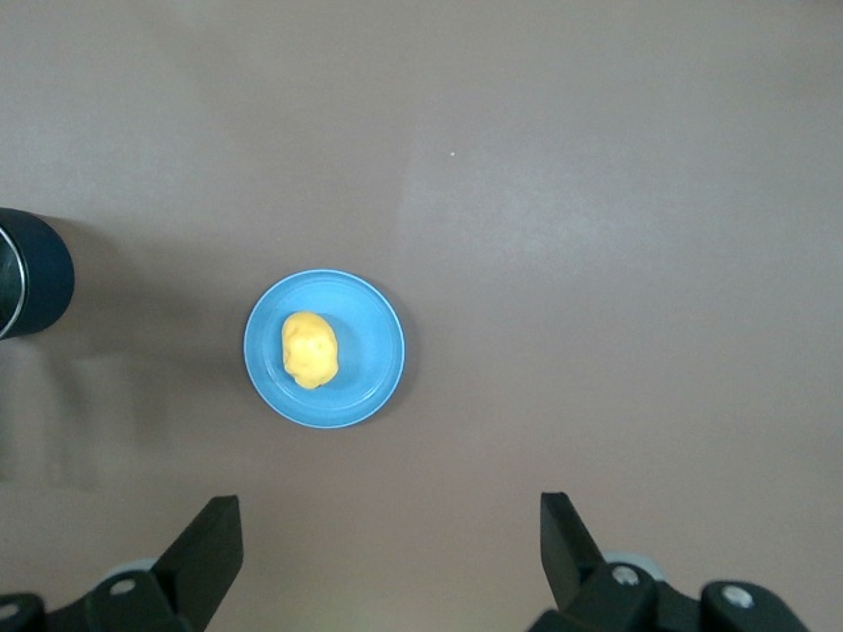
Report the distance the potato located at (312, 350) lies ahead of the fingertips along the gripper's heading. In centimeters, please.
The potato located at (312, 350) is 42.4 cm ahead.
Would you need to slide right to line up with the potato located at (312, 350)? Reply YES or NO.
NO.
